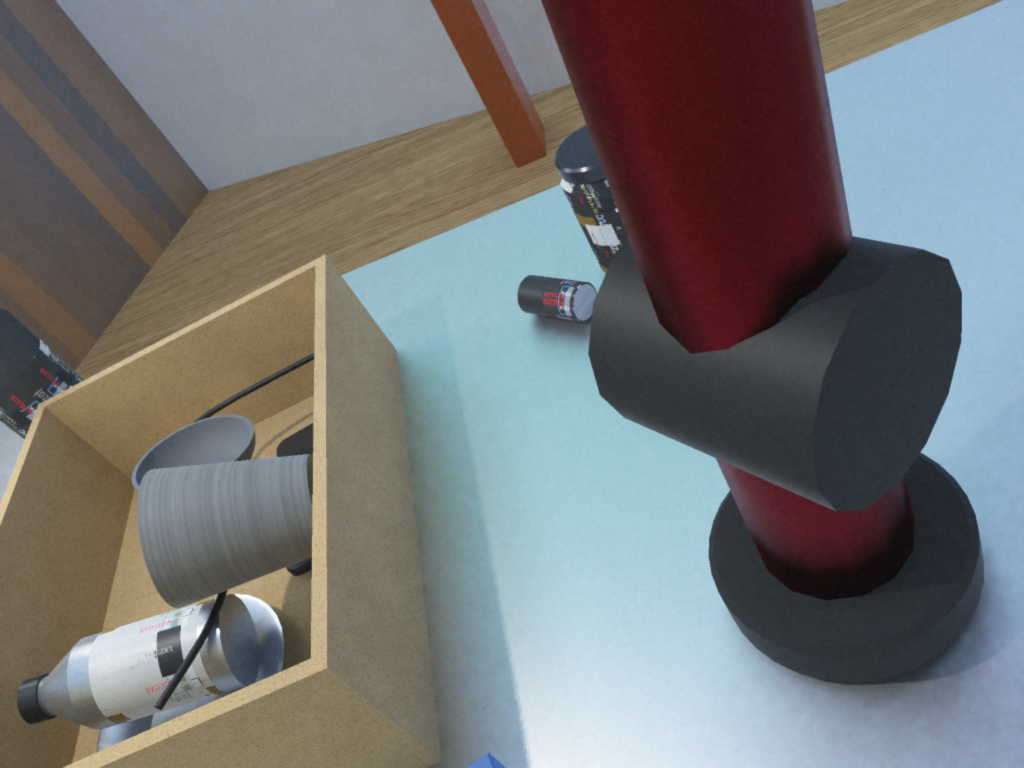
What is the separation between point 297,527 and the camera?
0.536 metres

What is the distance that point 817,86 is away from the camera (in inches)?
10.96

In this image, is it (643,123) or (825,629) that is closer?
(643,123)

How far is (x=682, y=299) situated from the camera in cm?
31.9

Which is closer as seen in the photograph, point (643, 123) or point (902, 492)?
point (643, 123)

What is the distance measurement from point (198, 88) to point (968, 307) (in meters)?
3.506

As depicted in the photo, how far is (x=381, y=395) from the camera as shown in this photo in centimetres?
71.2

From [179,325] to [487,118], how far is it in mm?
1332

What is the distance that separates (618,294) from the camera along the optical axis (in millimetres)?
368

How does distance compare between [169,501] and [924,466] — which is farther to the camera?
[169,501]

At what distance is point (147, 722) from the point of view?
0.622 meters

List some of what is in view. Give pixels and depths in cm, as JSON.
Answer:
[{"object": "battery", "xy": [556, 297], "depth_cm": 71.4}, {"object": "cup", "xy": [224, 524], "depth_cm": 52.7}]

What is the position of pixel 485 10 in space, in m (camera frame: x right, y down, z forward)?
(-0.079, -1.115, 2.618)

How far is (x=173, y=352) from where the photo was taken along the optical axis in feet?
2.510

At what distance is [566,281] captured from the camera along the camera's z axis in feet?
2.356

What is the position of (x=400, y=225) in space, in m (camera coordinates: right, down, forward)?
(-0.370, -0.526, 2.912)

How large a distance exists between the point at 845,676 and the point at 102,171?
363.8 centimetres

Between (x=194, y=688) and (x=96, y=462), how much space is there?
12.93 inches
